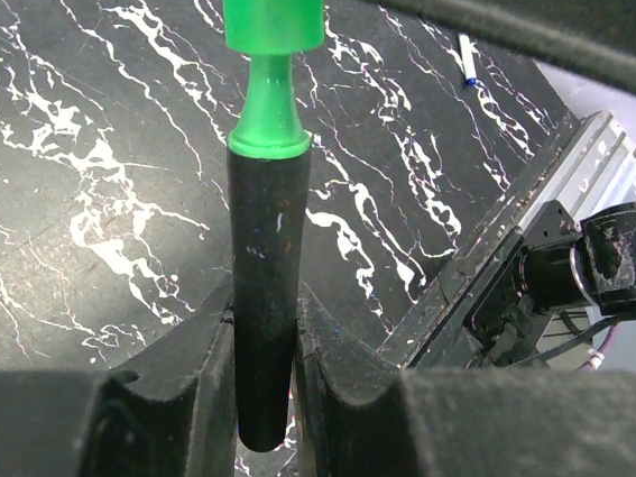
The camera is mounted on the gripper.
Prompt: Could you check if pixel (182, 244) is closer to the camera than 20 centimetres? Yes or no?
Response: No

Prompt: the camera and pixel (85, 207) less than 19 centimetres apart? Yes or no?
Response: No

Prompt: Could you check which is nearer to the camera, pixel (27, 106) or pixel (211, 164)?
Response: Pixel (27, 106)

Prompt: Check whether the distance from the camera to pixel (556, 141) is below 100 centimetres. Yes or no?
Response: Yes

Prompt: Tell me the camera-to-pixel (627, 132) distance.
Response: 65.5 centimetres

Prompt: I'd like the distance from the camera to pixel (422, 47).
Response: 50.6 centimetres

